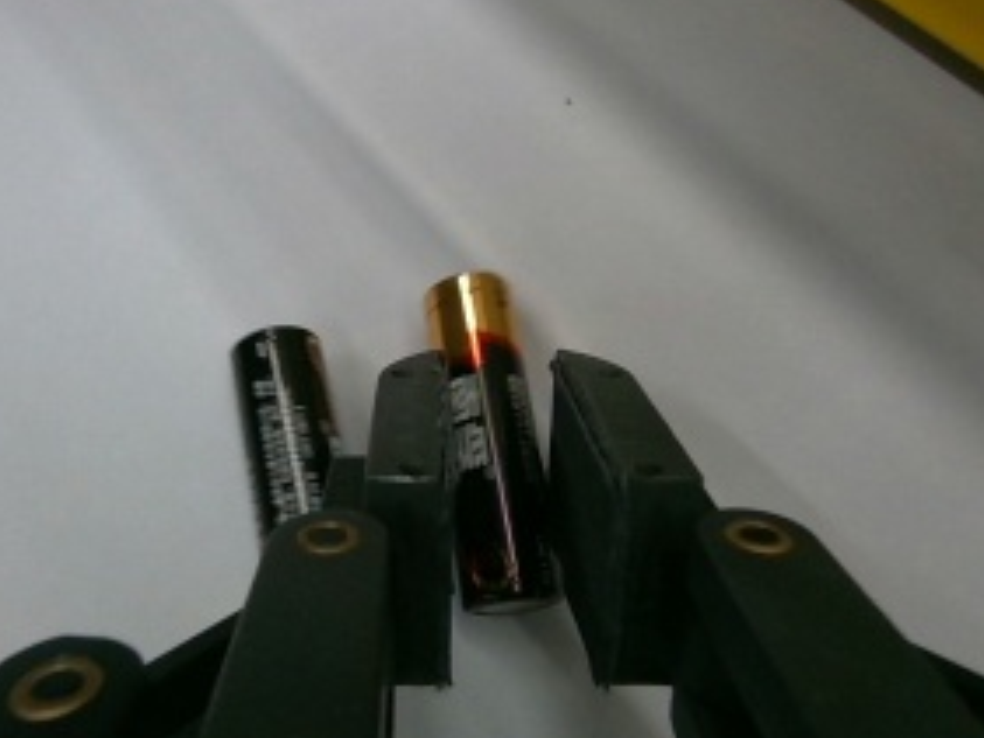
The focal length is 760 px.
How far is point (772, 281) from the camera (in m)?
0.127
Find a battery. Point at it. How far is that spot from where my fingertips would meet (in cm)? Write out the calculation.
Where the fingertips would meet: pixel (496, 428), depth ≈ 11.2 cm
Battery: pixel (495, 477), depth ≈ 9.4 cm
Ahead = object depth - fingertip depth = 9.4 - 11.2 = -1.8 cm
Right of the fingertips ≈ -0.2 cm
Down from the fingertips ≈ 0.5 cm
Straight-line distance = √(ahead² + right² + down²) = √((-1.8)² + (-0.2)² + 0.5²) = 1.9 cm
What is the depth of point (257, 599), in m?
0.062
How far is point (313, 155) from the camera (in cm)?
14.1
